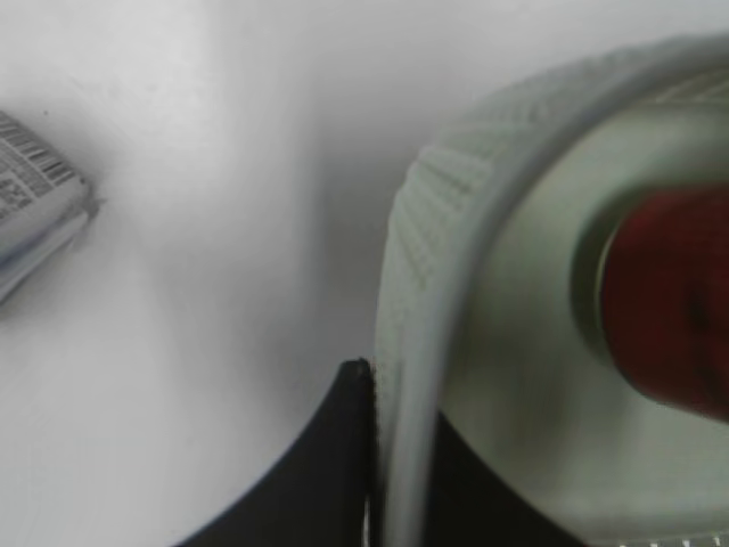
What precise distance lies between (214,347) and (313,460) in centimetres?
12.7

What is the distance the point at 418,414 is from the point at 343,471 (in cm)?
2.0

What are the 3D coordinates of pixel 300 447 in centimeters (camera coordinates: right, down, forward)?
(-1.0, 2.9, 8.4)

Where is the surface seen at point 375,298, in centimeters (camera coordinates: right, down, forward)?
(0.3, 1.5, 19.9)

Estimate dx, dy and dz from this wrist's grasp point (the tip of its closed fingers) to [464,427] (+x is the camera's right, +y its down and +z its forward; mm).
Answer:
(29, 23, 61)

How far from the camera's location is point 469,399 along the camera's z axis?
0.180 m

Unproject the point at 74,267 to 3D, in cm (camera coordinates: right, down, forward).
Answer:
(-9.5, 0.3, 18.3)

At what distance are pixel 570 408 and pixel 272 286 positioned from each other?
108 millimetres

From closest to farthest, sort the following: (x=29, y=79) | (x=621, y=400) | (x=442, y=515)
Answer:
(x=442, y=515) → (x=29, y=79) → (x=621, y=400)

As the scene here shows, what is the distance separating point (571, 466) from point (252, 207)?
5.50 inches

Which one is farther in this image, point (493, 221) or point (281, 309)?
point (281, 309)

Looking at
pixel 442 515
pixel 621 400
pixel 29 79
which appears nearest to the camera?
pixel 442 515

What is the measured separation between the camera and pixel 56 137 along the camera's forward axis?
0.563 ft

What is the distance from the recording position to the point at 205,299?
192mm

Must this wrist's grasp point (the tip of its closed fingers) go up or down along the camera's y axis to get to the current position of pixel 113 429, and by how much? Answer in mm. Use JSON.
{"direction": "down", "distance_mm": 29}

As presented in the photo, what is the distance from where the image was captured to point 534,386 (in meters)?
0.183

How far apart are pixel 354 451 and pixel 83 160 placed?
0.138 m

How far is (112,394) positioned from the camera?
19.8cm

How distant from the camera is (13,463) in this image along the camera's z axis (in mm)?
199

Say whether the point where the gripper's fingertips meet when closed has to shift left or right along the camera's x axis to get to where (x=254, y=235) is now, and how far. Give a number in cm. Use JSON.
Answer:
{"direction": "left", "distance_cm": 4.0}

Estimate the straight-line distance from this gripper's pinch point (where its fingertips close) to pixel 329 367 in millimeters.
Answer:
87

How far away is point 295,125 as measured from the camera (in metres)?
0.180

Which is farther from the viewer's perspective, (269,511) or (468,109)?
(468,109)

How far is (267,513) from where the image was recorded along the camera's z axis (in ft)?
0.221

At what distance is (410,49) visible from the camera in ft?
0.583

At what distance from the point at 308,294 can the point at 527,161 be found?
8.6 cm

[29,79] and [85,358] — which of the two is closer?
[29,79]
